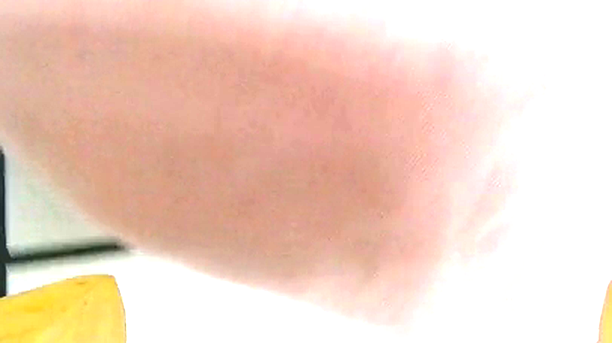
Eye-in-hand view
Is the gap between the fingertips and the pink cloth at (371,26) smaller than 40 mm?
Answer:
No
